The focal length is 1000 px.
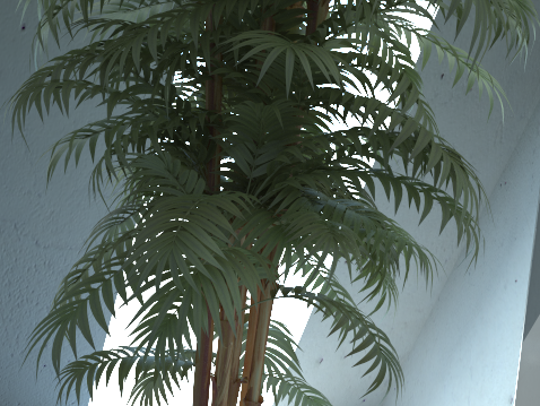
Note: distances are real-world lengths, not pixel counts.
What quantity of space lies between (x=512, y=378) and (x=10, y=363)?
1.60 m

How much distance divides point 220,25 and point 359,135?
34 centimetres

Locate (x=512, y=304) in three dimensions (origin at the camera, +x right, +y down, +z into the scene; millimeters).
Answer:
(741, 310, 3028)

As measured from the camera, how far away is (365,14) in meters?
1.57

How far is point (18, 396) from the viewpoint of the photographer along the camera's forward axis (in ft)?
10.9

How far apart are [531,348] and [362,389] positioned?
3.01 feet

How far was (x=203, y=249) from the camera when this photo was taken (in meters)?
1.30

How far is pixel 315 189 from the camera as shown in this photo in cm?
154

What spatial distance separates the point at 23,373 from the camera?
3279mm

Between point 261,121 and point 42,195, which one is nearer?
point 261,121

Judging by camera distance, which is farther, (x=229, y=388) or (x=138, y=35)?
(x=229, y=388)

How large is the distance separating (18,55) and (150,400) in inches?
42.2

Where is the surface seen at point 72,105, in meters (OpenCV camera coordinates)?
(-0.53, -0.26, 2.74)

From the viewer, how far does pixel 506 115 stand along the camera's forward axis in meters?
3.06

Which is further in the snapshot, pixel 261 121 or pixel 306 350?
pixel 306 350

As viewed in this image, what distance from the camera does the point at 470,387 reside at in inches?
125

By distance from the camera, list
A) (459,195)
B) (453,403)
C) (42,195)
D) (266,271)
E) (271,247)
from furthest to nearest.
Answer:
(453,403) → (42,195) → (271,247) → (266,271) → (459,195)

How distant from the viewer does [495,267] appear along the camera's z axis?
10.3ft

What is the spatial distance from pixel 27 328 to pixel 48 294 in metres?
0.15

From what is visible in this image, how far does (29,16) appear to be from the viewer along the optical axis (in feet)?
8.44

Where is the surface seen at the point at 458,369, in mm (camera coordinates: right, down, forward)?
(624, 549, 3271)

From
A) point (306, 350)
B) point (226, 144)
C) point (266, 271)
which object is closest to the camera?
point (266, 271)

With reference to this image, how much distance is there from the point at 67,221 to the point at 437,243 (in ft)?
3.95
